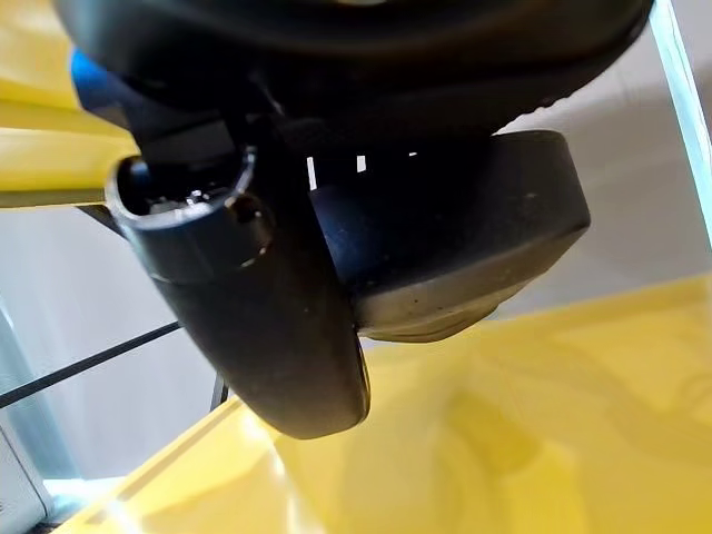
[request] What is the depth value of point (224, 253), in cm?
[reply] 5.0 centimetres.
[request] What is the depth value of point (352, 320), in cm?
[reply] 7.1 centimetres.
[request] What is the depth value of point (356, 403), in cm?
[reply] 8.2 centimetres.
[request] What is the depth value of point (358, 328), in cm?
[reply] 7.4 centimetres.
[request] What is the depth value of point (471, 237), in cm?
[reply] 6.8 centimetres.
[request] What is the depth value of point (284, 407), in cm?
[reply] 7.6 centimetres.
